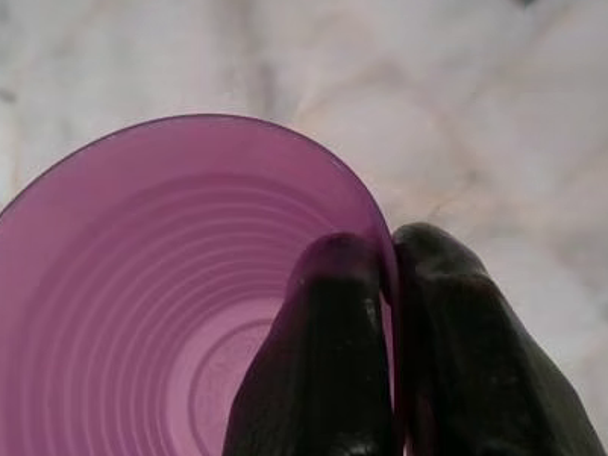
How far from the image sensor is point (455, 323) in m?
0.066

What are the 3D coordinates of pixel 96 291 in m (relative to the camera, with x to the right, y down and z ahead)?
(-0.044, 0.013, 0.134)

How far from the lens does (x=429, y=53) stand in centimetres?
79.0

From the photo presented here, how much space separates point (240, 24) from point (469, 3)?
30.3 cm

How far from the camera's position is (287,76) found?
805 millimetres

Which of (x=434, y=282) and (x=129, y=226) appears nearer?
(x=434, y=282)

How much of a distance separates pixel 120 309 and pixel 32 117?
2.655 feet

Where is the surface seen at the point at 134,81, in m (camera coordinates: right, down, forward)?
(-0.226, -0.197, 0.839)

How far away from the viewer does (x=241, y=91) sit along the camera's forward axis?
2.659 ft

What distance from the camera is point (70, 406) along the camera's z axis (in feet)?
0.418

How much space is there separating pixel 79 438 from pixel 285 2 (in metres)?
0.776

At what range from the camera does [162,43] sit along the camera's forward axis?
0.840m

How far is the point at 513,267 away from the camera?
732mm

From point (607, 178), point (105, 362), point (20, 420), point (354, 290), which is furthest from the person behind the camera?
point (607, 178)

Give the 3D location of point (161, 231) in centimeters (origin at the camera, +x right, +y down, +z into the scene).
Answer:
(-3.0, 0.1, 13.4)

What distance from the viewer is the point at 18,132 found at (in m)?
0.859

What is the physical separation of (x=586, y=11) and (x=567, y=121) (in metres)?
0.150

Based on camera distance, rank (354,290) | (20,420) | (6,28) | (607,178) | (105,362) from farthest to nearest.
(6,28), (607,178), (105,362), (20,420), (354,290)

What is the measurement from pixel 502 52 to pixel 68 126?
58.2 centimetres

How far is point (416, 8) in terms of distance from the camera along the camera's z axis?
79.9cm

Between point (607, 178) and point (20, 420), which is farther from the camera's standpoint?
point (607, 178)

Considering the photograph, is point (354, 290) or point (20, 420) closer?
point (354, 290)
